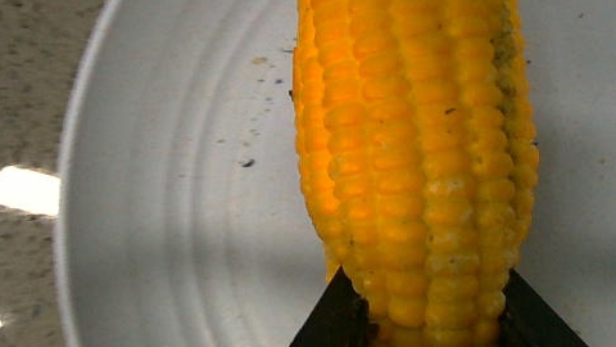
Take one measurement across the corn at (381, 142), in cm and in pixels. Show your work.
True span ≈ 4.1 cm
Opposite edges: (297, 148), (535, 132)
Apparent span = √((535 - 297)² + (148 - 132)²) = 239 px
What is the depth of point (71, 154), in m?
0.124
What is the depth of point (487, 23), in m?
0.082
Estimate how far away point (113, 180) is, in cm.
12.8
